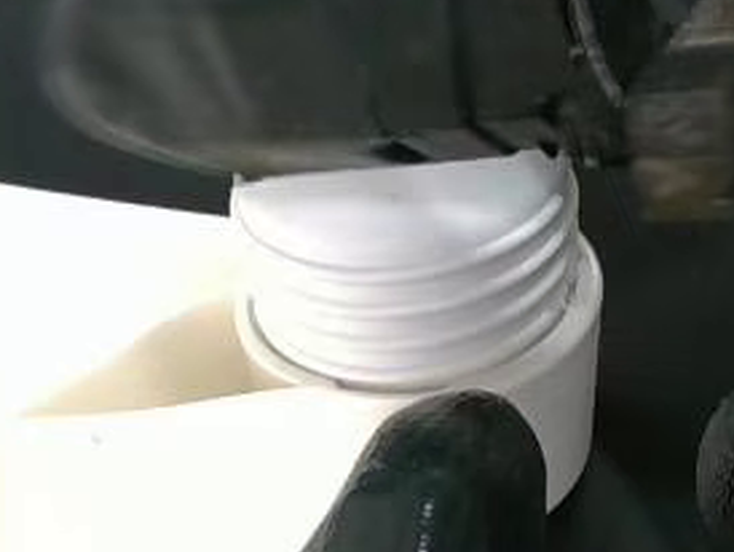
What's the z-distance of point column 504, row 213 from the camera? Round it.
About 14 centimeters.
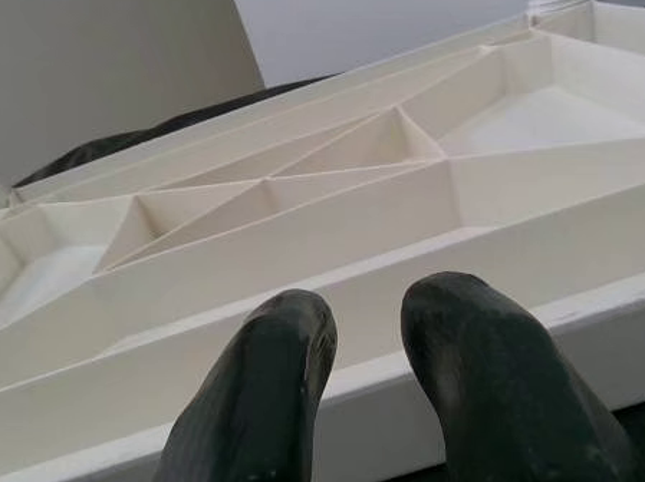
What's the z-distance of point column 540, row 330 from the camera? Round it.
About 7 centimeters.
